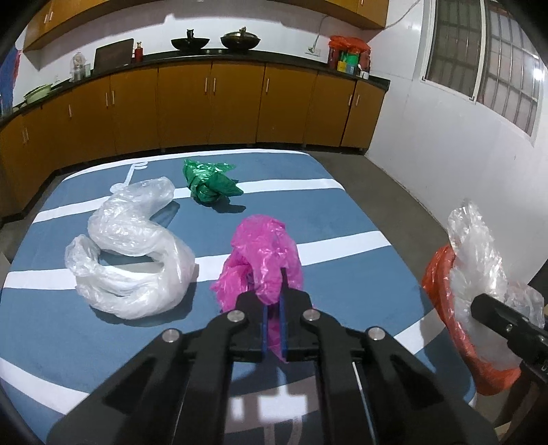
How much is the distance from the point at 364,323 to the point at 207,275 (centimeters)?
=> I get 14.8 cm.
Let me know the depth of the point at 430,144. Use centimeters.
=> 121.7 cm or so.
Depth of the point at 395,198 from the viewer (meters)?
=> Around 1.409 m.
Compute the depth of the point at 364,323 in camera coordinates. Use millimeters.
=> Maybe 160 mm.
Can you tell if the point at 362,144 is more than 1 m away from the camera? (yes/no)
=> yes
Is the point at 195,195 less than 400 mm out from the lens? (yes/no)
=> yes
